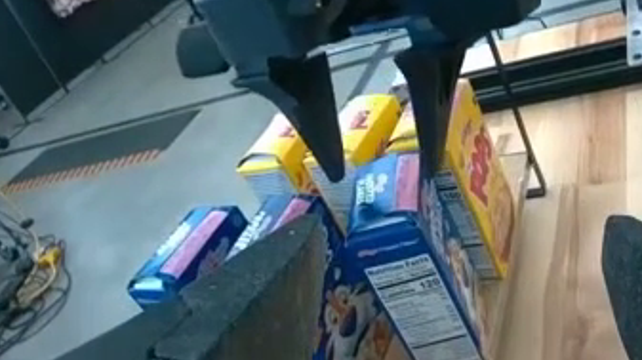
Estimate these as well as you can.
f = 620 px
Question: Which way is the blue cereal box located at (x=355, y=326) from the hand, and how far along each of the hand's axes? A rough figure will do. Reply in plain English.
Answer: Estimate: 2 in to the left, 7 in down and 9 in forward.

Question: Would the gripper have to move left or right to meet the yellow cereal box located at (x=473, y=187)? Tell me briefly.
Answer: Right, that's it.

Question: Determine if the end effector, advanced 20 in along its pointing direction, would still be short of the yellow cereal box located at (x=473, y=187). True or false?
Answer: False

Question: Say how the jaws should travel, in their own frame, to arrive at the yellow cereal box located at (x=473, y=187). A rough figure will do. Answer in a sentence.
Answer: The gripper should go 1 in to the right, 4 in down and 10 in forward.

